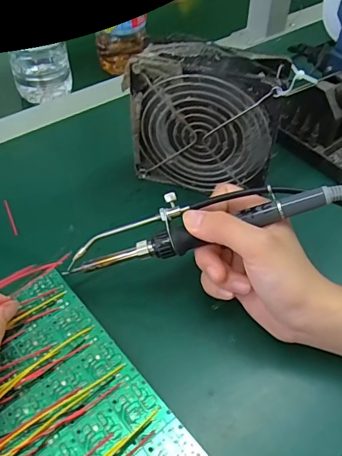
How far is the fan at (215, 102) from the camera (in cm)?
35.8
